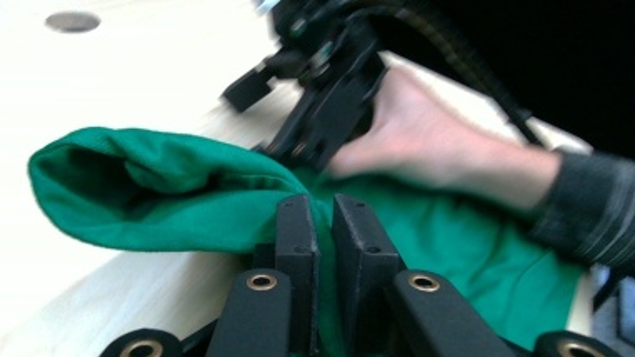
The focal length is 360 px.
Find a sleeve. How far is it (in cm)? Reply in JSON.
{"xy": [597, 214], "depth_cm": 22.6}
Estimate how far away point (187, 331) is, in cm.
18.3
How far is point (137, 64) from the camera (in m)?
0.34
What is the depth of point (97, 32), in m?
0.37
